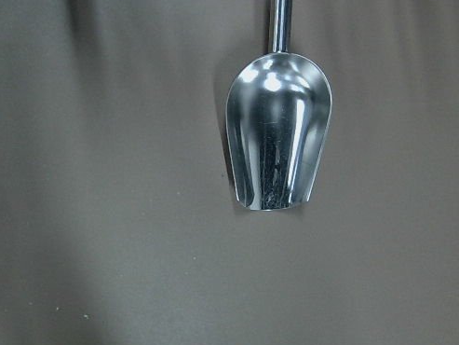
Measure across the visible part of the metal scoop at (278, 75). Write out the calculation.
Real size ≈ 7.4 cm
Endpoints: (239, 75), (324, 75)
Size in pixels = 324 − 239 = 85 px
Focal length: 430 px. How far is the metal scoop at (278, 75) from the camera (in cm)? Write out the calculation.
Distance from the camera = focal length × real size ÷ size in pixels = 430 × 7.4 ÷ 85 = 37.4 cm
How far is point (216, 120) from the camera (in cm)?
41.3
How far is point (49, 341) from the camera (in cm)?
39.3
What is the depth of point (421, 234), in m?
0.44
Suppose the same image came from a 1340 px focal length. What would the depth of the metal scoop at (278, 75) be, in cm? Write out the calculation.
Distance from the camera = focal length × real size ÷ size in pixels = 1340 × 7.4 ÷ 85 = 116.7 cm
